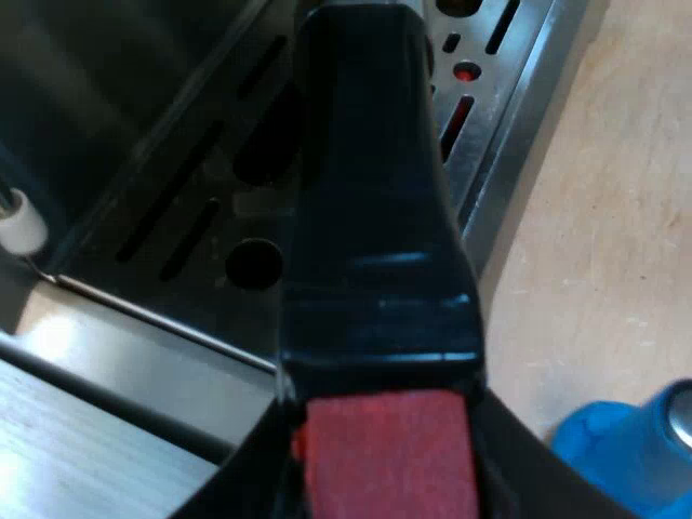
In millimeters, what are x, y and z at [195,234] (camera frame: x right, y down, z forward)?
(-52, -14, 215)

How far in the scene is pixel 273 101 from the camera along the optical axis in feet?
0.804

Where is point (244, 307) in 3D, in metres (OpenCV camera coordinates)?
(-0.034, 0.010, 0.201)

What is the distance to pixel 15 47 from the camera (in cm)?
16.5

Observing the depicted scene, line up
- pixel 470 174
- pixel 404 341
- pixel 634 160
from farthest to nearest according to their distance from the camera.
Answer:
1. pixel 634 160
2. pixel 470 174
3. pixel 404 341

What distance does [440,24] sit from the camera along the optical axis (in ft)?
0.874

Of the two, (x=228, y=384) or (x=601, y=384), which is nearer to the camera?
(x=228, y=384)

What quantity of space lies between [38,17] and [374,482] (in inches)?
6.07

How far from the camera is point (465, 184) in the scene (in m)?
0.228

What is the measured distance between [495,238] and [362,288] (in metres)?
0.149

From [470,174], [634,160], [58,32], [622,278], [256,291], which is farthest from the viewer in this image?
[634,160]

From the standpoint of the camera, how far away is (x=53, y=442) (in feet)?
0.600

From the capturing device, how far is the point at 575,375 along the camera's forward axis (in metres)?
0.251

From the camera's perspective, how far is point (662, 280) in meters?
0.274

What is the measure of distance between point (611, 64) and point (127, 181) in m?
0.251

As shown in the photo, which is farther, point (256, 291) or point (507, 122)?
point (507, 122)

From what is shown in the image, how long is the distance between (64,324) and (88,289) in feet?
0.042

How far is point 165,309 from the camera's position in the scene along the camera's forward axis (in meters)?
0.200

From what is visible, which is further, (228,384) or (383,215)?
(228,384)

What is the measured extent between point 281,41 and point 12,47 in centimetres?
11.7

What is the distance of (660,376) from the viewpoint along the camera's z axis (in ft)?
0.827

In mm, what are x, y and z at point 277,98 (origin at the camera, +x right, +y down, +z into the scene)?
(-29, -66, 246)

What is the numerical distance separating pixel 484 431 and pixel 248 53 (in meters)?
0.207
